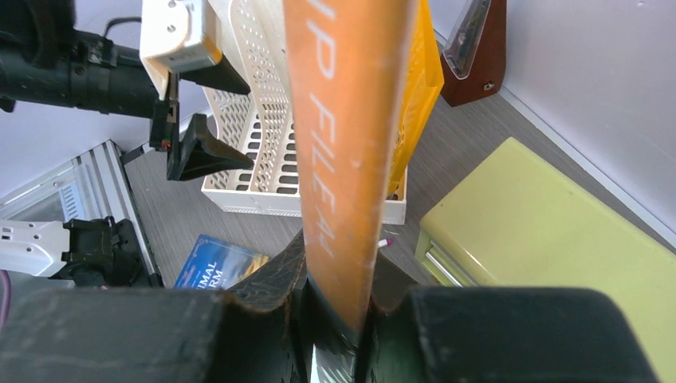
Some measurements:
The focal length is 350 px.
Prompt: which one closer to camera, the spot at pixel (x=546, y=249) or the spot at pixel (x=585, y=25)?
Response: The spot at pixel (x=546, y=249).

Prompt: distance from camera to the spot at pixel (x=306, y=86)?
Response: 49 mm.

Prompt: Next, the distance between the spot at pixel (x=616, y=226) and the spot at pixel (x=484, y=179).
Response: 130 mm.

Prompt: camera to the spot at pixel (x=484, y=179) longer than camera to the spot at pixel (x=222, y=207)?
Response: Nope.

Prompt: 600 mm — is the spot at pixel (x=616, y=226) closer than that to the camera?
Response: Yep.

